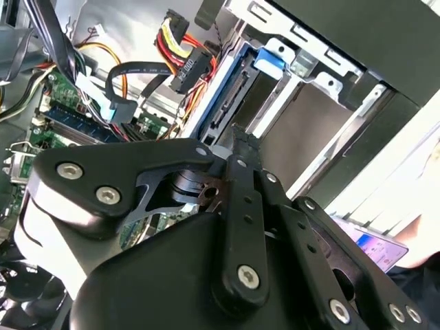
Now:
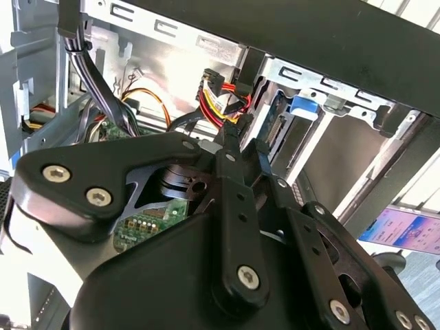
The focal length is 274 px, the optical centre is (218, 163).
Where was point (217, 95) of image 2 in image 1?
[178, 42]
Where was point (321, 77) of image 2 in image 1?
[292, 23]
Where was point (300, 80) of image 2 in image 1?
[269, 22]
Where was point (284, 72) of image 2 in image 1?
[253, 8]
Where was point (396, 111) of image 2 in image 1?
[363, 81]
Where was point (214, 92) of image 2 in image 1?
[175, 37]
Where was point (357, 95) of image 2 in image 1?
[326, 54]
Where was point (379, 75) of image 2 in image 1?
[351, 32]
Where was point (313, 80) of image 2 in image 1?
[283, 24]
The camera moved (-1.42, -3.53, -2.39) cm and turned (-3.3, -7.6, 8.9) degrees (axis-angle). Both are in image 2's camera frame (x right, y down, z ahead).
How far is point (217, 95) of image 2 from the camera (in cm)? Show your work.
In image 1: (178, 42)
Lens distortion: small
Without the rotation = (178, 42) rotated by (3.3, 7.6, -8.9) degrees = (194, 30)
Parallax in y = 30 − 95 = -65 px
Pixels from centre = 30 − 163 = -133 px
Depth = (focal length × move down − pixels from centre × move ahead) / parallax = (274 × (-3.53) − (-133) × (-2.39)) / (-65) = (-967.22 − 317.87) / (-65) = -1285.09 / (-65) = 19.8 cm
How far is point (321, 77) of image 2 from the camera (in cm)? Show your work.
In image 1: (292, 23)
Lens distortion: small
Without the rotation = (292, 23) rotated by (3.3, 7.6, -8.9) degrees = (310, -18)
Parallax in y = -18 − 77 = -95 px
Pixels from centre = -18 − 163 = -181 px
Depth = (focal length × move down − pixels from centre × move ahead) / parallax = (274 × (-3.53) − (-181) × (-2.39)) / (-95) = (-967.22 − 432.59) / (-95) = -1399.81 / (-95) = 14.7 cm
